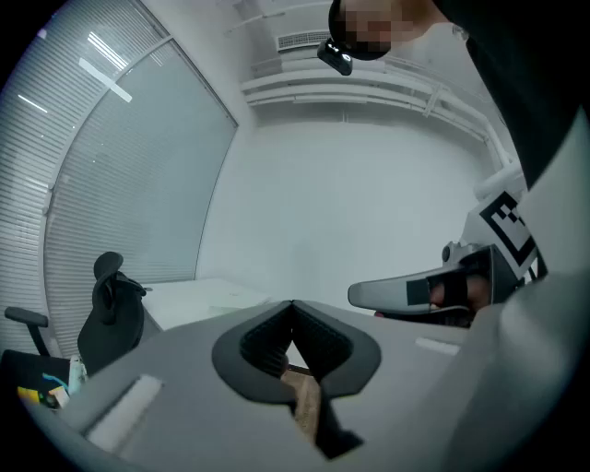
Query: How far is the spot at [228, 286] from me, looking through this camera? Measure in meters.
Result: 1.112 m
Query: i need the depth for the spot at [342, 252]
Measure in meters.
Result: 1.136 m
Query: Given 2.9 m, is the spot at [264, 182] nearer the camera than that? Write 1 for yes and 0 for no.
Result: 1
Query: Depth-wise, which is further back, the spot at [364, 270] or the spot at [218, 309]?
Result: the spot at [364, 270]
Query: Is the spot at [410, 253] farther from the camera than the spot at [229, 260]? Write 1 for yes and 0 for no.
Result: 0
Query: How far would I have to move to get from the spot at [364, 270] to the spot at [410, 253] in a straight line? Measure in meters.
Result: 0.452 m
